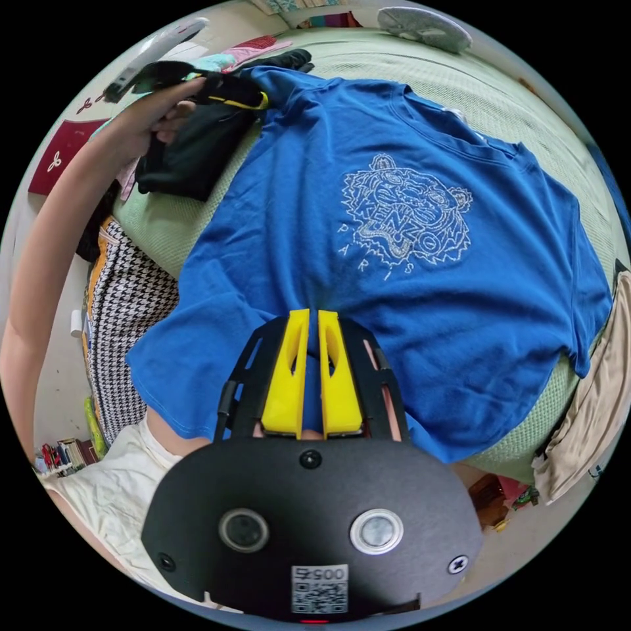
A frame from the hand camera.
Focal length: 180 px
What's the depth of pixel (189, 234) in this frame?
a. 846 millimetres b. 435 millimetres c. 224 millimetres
c
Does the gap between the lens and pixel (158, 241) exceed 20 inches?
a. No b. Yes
a
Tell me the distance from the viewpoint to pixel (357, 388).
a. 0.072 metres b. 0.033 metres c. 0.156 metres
a
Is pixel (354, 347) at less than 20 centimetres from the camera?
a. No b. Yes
b
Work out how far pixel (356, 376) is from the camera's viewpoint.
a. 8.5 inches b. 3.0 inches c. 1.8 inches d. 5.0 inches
b
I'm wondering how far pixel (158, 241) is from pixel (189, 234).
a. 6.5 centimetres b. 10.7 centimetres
b
